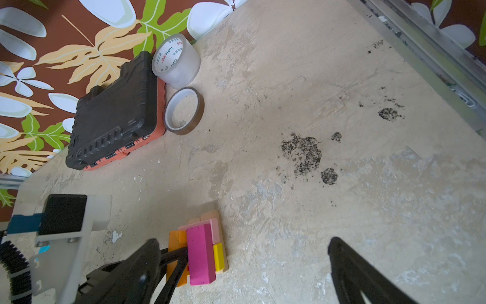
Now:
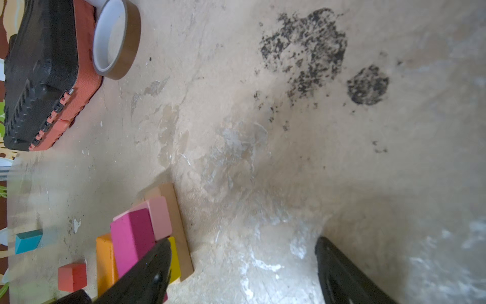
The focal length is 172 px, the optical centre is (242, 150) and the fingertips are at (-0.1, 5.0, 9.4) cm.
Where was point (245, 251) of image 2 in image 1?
[265, 253]
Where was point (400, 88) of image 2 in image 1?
[341, 180]
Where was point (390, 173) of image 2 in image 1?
[337, 216]
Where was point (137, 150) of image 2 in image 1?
[190, 185]
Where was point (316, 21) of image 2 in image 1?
[309, 141]
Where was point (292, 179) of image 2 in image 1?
[294, 215]
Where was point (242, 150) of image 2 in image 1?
[268, 196]
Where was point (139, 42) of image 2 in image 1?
[202, 117]
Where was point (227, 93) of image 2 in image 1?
[261, 163]
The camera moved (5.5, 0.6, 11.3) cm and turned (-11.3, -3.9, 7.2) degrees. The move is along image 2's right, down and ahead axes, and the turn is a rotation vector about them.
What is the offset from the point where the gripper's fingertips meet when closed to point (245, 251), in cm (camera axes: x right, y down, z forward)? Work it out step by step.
Same point in image 1: (265, 253)
Lens distortion: small, but non-square pixels can throw off triangulation
Estimated depth ≈ 12.2 cm
Right of the camera ≈ 0.2 cm
Down from the camera ≈ 6.7 cm
From the fingertips = (right, down, depth) − fingertips = (0.2, 6.7, 12.2) − (-0.1, 5.0, 9.4) = (0.3, 1.7, 2.8) cm
Between the fingers? no
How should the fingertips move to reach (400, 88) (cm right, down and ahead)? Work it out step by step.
Same point in image 1: (341, 180)
Lens distortion: small, but non-square pixels can throw off triangulation
Estimated depth ≈ 8.4 cm
Right of the camera = (x − centre x) × depth / focal length = (400 − 242) × 8.4 / 172 = 7.7 cm
Down from the camera = (y − centre y) × depth / focal length = (88 − 150) × 8.4 / 172 = -3.0 cm
From the fingertips = (right, down, depth) − fingertips = (7.7, -3.0, 8.4) − (-0.1, 5.0, 9.4) = (7.8, -8.0, -1.0) cm
Between the fingers? no
